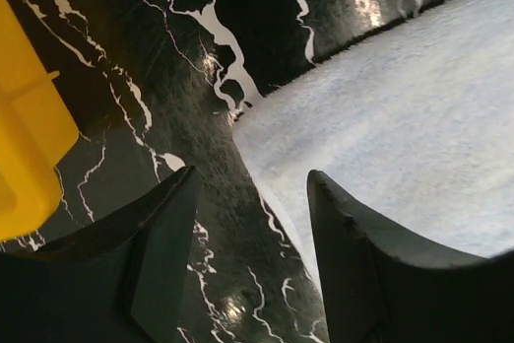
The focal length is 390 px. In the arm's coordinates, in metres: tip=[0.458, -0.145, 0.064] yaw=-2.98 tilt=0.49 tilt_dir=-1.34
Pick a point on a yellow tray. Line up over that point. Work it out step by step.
Yellow tray: pixel (7, 125)
Going straight down, the gripper lands at: (256, 135)
Offset right in the picture ≈ -0.086 m
Offset up in the picture ≈ 0.024 m
Picture right, in the arm's axes = (cos(yaw), sin(yaw)) = (cos(-2.98), sin(-2.98)) = (-0.987, -0.161)
Picture up, in the arm's axes = (-sin(yaw), cos(yaw)) = (0.161, -0.987)
Move = offset right · picture right + offset up · picture up = -0.086 · (-0.987, -0.161) + 0.024 · (0.161, -0.987) = (0.089, -0.010) m
Target = tip + move = (0.458, -0.145) + (0.089, -0.010) = (0.547, -0.155) m
Length of the move = √(0.089² + (-0.010)²) = 0.090 m
Lined up before moving (within 0.02 m)? 0.090 ≥ 0.02, so no
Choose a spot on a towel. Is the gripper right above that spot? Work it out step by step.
Towel: pixel (438, 120)
Going straight down, the gripper lands at: (256, 135)
Offset right in the picture ≈ 0.089 m
Offset up in the picture ≈ 0.009 m
Picture right, in the arm's axes = (cos(yaw), sin(yaw)) = (cos(-2.98), sin(-2.98)) = (-0.987, -0.161)
Picture up, in the arm's axes = (-sin(yaw), cos(yaw)) = (0.161, -0.987)
Move = offset right · picture right + offset up · picture up = 0.089 · (-0.987, -0.161) + 0.009 · (0.161, -0.987) = (-0.086, -0.023) m
Target = tip + move = (0.458, -0.145) + (-0.086, -0.023) = (0.372, -0.168) m
Length of the move = √((-0.086)² + (-0.023)²) = 0.089 m
Lined up (within 0.02 m)? 0.089 ≥ 0.02, so no
